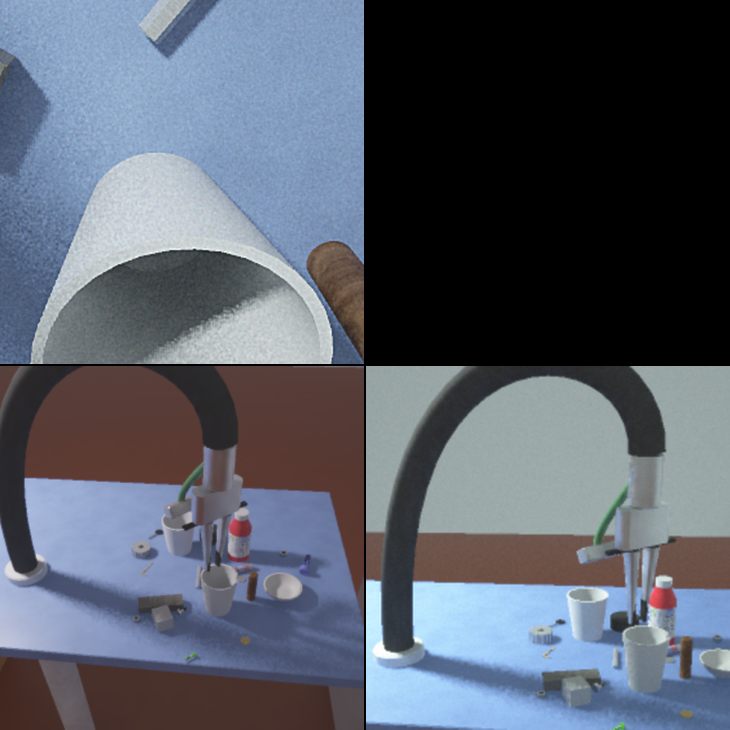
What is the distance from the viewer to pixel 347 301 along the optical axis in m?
0.19

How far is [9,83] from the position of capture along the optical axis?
186 millimetres

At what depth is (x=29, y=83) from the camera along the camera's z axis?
0.19 m

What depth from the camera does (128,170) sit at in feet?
0.60

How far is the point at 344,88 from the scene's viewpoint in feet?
0.66

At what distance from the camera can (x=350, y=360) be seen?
0.824 feet
